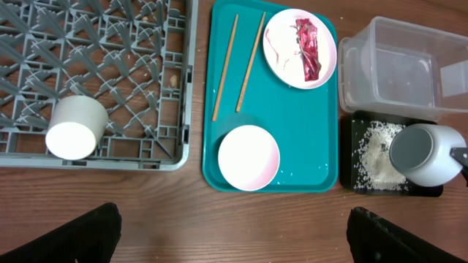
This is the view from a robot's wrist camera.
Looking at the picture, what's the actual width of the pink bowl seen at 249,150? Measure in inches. About 4.6 inches.
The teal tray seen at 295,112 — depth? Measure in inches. It's roughly 20.8 inches from the lens.
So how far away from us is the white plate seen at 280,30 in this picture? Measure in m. 0.523 meters, roughly.
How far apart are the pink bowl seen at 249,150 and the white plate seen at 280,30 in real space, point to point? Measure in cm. Just about 27.6 centimeters.
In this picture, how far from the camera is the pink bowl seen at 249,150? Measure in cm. Around 46.4 centimeters.
